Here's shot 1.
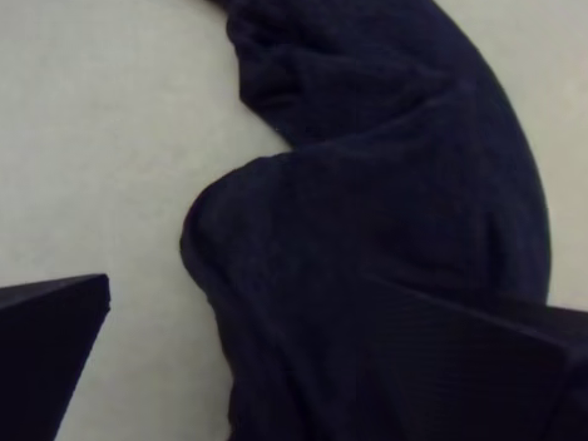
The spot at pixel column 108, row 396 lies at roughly 159 mm from the camera.
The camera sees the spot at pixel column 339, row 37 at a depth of 166 mm.
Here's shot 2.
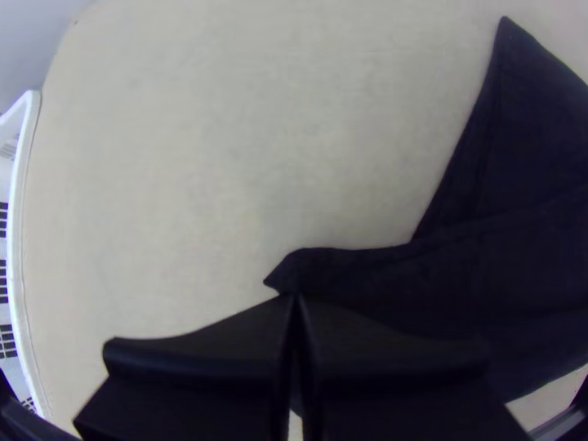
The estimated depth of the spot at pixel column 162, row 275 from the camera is 149 mm.
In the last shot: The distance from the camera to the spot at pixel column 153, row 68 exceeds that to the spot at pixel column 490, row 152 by 47 mm.
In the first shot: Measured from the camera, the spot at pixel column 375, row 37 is 167 mm away.
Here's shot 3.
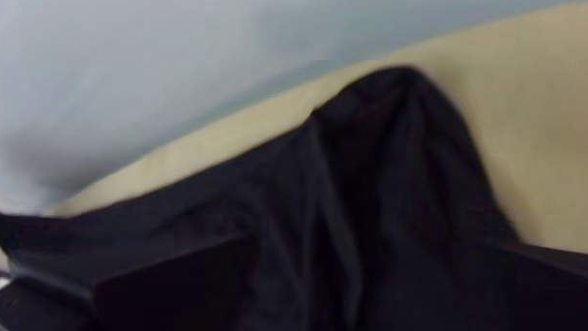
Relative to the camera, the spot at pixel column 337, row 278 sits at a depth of 199 mm.
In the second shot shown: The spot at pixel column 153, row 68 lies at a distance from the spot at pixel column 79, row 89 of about 100 mm.
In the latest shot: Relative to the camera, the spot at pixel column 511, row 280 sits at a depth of 66 mm.
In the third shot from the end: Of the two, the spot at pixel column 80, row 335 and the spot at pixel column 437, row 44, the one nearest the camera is the spot at pixel column 80, row 335.
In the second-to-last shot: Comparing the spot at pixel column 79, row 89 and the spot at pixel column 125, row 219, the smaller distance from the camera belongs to the spot at pixel column 125, row 219.
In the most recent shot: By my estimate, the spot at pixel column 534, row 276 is 56 mm from the camera.
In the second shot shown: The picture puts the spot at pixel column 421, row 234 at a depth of 125 mm.
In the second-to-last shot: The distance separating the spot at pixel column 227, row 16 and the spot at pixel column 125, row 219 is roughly 158 mm.
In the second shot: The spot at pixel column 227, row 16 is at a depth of 160 mm.
